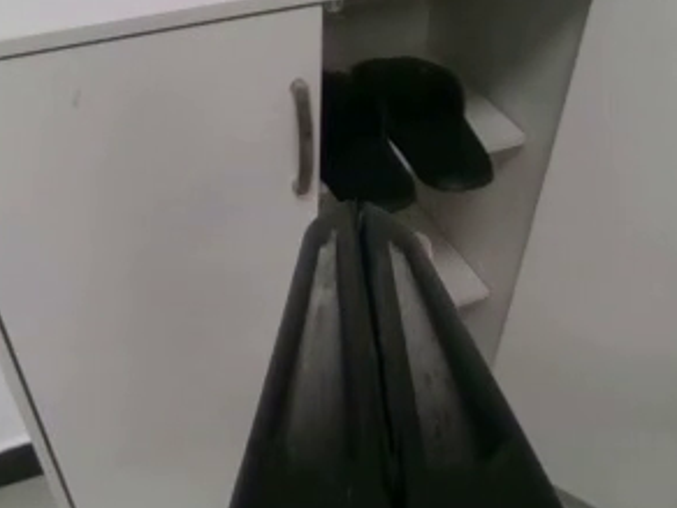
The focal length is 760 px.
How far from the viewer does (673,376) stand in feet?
2.408

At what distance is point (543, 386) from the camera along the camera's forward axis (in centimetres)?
83.6

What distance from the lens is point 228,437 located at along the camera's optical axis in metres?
0.710

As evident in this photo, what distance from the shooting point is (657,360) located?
73.3cm

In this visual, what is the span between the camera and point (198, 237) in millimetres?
537

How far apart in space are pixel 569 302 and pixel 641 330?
0.069m

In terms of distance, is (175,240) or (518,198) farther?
(518,198)

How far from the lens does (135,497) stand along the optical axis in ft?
2.319

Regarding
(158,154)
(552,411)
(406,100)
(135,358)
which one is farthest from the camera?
(552,411)

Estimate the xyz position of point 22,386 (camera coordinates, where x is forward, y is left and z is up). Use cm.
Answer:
(54.7, 23.3, -9.7)

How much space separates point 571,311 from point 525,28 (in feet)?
0.893

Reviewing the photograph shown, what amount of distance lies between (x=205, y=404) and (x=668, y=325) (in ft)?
1.382

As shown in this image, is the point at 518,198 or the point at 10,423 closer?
the point at 518,198

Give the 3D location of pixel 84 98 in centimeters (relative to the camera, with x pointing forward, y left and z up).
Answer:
(43.3, 14.7, 9.0)

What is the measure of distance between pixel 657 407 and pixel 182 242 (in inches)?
19.98

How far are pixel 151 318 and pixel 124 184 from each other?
127mm

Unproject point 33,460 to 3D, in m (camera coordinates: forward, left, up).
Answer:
(1.027, 0.422, -0.285)

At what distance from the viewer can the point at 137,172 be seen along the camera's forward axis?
48.1cm

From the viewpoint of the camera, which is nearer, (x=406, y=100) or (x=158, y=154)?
(x=158, y=154)

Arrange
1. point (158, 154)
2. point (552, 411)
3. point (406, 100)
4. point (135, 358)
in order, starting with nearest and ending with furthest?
point (158, 154) < point (135, 358) < point (406, 100) < point (552, 411)

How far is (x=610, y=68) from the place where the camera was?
603 mm

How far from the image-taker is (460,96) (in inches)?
28.72

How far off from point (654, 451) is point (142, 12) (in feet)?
2.189
